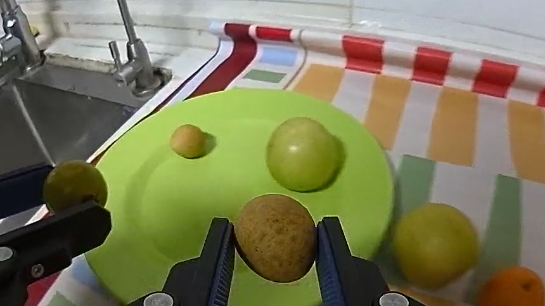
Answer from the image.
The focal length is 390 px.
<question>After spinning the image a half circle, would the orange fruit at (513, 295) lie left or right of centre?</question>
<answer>Left</answer>
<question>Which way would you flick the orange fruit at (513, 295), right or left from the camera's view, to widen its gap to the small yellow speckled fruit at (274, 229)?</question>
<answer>Right</answer>
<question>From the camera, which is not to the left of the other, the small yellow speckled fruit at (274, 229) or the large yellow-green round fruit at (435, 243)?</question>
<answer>The large yellow-green round fruit</answer>
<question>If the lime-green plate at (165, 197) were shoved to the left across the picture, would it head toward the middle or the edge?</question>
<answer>The edge</answer>
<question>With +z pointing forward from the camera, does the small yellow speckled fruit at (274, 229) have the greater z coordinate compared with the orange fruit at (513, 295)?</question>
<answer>No</answer>
